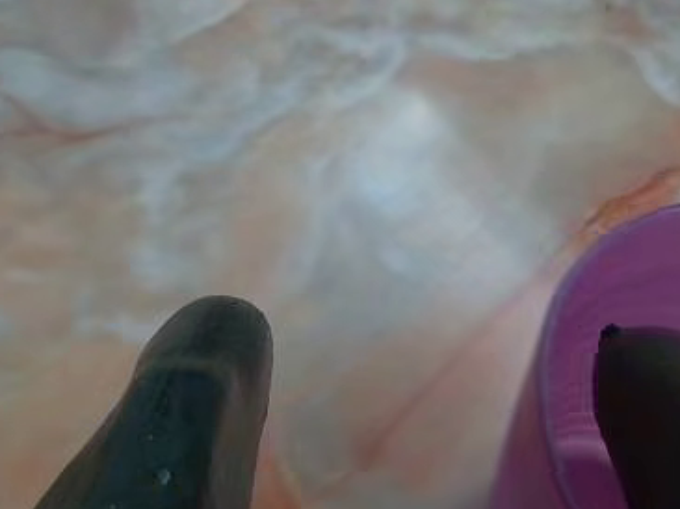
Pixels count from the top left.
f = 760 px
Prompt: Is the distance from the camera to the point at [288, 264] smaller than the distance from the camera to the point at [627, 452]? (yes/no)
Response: no

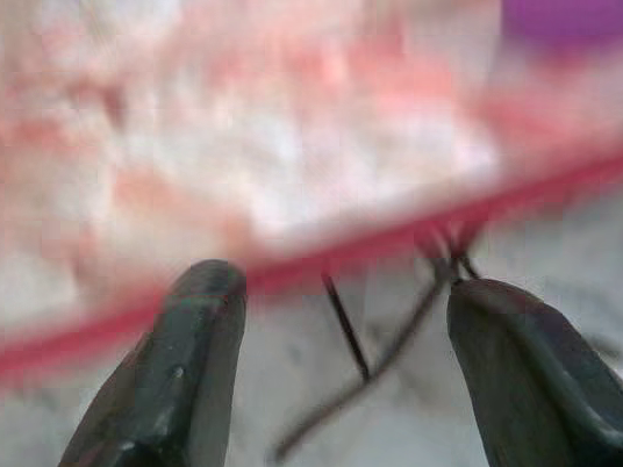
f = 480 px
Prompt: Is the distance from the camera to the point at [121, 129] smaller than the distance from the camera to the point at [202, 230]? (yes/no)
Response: no

